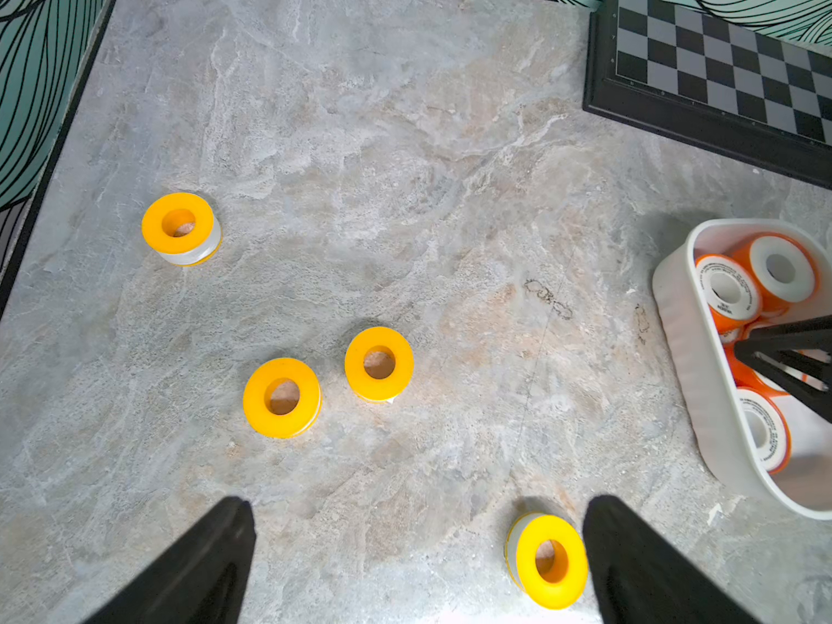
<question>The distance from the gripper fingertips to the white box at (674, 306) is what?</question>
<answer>14.7in.</answer>
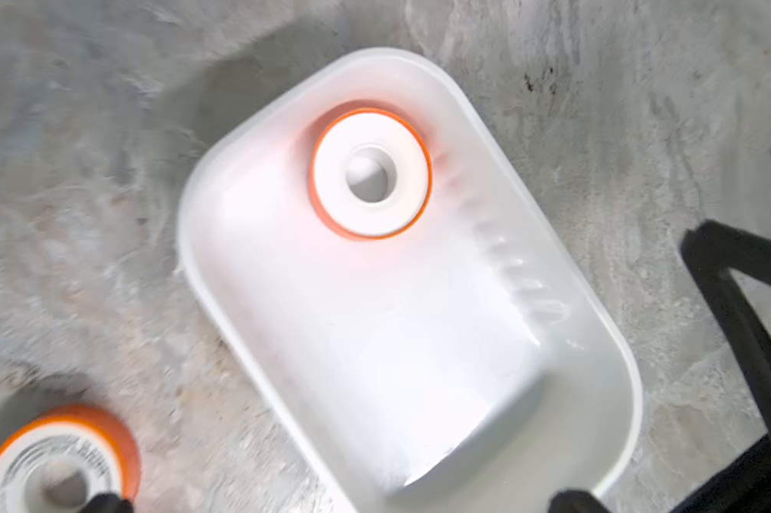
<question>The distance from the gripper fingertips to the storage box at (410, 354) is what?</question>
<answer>8.9in.</answer>
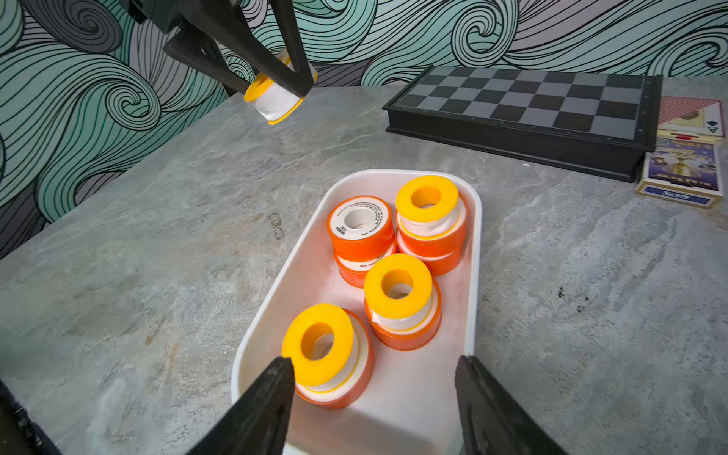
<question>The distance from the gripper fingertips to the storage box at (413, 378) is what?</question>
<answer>5.4in.</answer>
